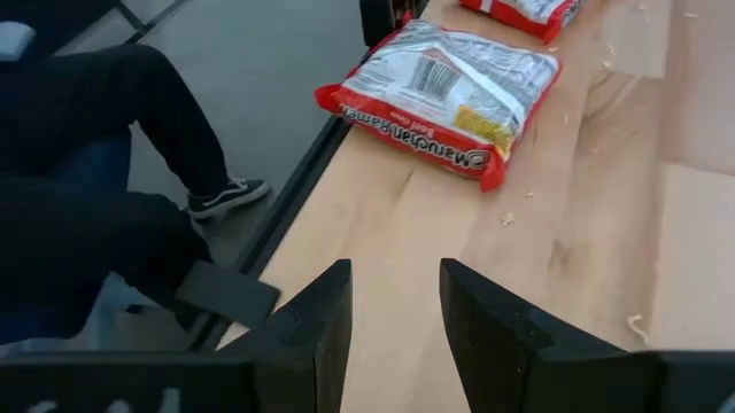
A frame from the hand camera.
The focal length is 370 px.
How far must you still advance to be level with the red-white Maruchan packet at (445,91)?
140 mm

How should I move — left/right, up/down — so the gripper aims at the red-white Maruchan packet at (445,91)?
right: 38 mm and up: 43 mm

